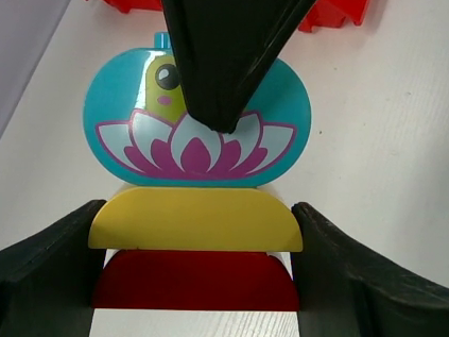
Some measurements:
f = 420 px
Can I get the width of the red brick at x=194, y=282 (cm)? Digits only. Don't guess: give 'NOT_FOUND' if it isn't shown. 1.7
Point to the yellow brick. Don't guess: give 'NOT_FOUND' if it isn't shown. x=194, y=221
